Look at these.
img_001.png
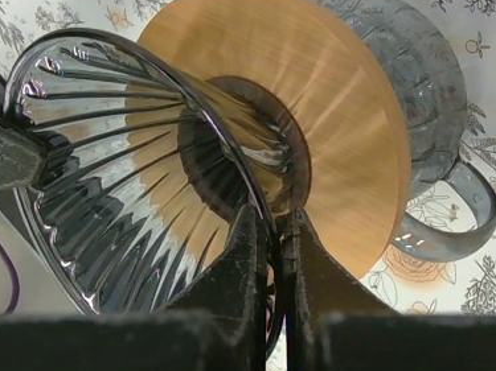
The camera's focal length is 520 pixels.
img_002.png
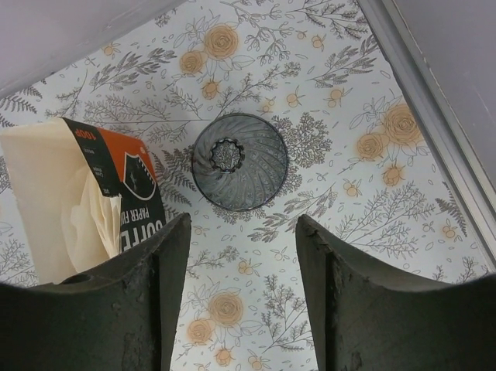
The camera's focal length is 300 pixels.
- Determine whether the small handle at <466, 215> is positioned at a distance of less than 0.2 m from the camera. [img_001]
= No
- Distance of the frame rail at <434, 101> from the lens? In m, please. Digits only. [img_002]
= 0.319
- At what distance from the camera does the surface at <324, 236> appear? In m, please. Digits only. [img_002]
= 0.111
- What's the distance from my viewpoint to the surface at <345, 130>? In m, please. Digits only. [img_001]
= 0.156
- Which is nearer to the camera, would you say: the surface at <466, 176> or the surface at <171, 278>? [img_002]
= surface at <171, 278>
